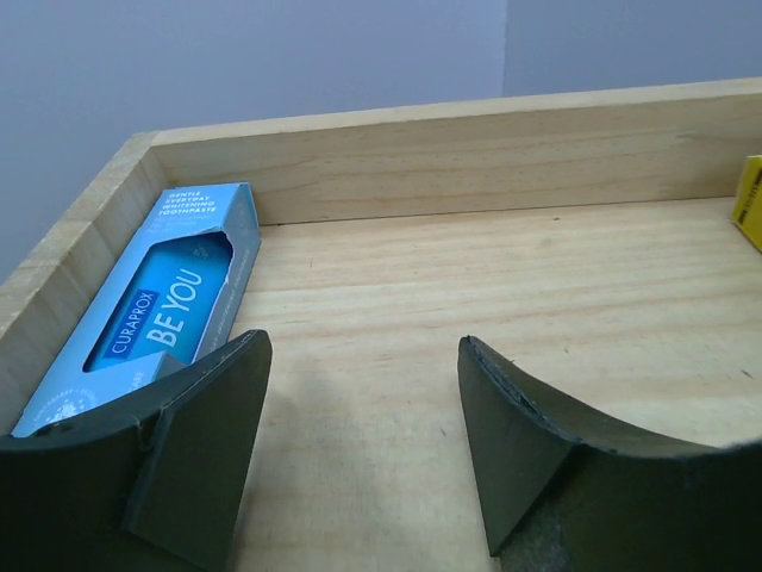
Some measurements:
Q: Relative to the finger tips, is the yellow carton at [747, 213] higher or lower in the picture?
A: In the picture, the yellow carton at [747, 213] appears higher than the finger tips.
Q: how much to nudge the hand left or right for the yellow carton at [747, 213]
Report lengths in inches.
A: Roughly 6.2in to the right.
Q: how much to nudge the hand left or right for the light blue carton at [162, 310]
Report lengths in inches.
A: Roughly 2.8in to the left.
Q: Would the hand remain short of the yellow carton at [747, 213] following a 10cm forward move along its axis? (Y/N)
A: N.
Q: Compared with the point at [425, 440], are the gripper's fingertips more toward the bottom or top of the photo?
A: The gripper's fingertips are closer to the top edge than the point at [425, 440].
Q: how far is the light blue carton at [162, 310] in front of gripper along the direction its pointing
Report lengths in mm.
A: It's 16mm.
